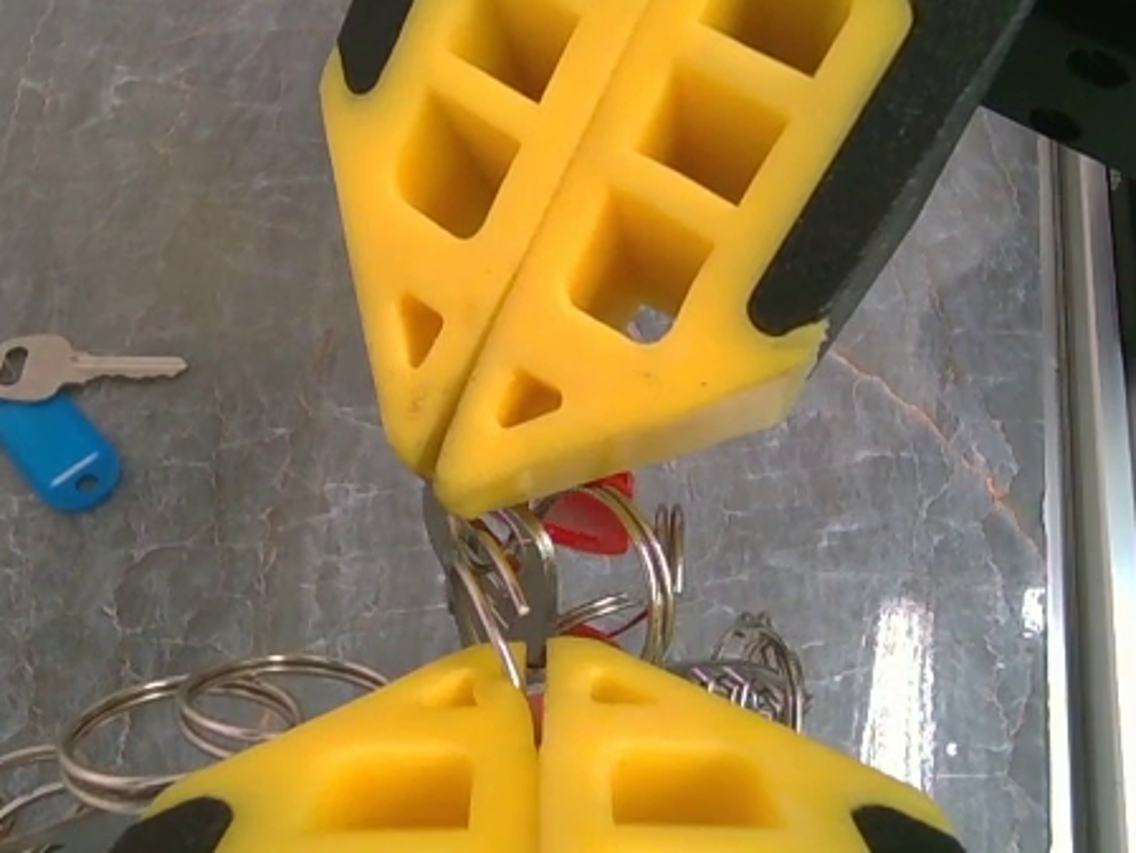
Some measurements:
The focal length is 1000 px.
Operator: How far from the camera would you say the key at column 36, row 365 is, in inches? Tell me briefly.
Robot: The key at column 36, row 365 has a depth from the camera of 11.2 inches.
Operator: The blue tag — how wide is it in reality, in inches? Tell me briefly.
Robot: A grasp on the blue tag requires a jaw opening of about 0.8 inches.
Operator: Checking: how far is the blue tag from my camera right now, in inches? Tell me briefly.
Robot: Seen from the camera, the blue tag lies at a depth of 10.4 inches.
